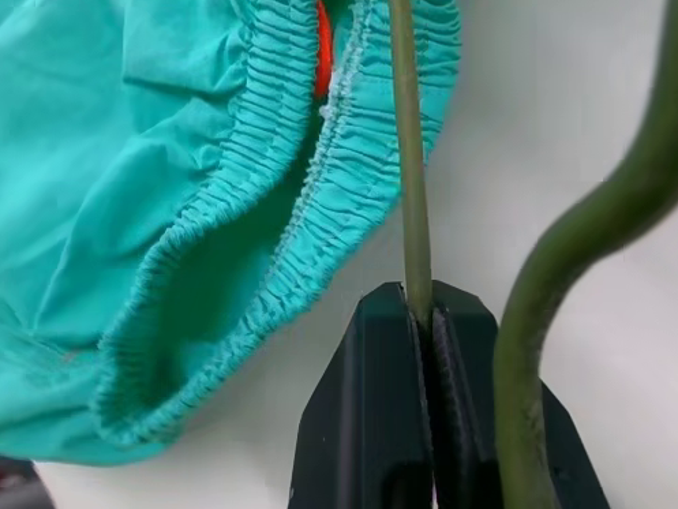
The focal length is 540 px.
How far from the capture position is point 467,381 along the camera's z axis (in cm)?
6.4

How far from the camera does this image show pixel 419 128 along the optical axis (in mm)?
79

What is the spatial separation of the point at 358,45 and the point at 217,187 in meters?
0.04

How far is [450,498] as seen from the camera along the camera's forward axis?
0.206 ft

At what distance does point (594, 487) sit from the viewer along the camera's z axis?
58 mm

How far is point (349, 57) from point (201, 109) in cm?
4.0

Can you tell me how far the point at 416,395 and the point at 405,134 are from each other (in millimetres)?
38

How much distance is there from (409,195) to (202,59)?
0.208 ft

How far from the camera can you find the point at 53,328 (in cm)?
14.0

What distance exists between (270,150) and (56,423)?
0.281ft

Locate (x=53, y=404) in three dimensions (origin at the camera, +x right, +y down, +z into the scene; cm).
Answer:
(-6.9, 3.6, 13.1)

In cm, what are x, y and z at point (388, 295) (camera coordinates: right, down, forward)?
(0.7, 0.6, 8.0)

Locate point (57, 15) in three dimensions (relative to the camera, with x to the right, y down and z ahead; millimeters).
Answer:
(-77, -65, 146)

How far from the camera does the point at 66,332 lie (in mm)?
139

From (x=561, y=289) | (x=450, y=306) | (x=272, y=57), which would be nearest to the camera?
(x=561, y=289)

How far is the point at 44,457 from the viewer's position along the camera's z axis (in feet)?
0.44

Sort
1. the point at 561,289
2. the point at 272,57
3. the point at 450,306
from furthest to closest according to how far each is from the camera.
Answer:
the point at 272,57, the point at 450,306, the point at 561,289

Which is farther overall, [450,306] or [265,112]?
[265,112]

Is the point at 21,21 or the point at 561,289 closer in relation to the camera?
the point at 561,289

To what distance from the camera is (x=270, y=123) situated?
0.12 metres

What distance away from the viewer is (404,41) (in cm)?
7.7

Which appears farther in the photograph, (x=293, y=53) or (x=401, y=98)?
(x=293, y=53)

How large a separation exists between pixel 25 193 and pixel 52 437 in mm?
63
